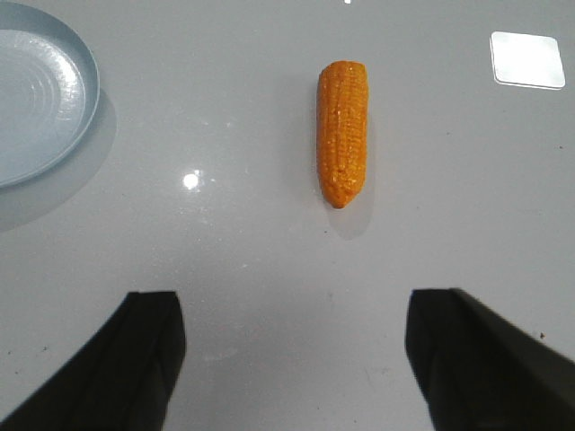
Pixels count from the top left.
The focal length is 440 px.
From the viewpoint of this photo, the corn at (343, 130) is 34.8 cm away.
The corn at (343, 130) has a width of 4.0 cm.
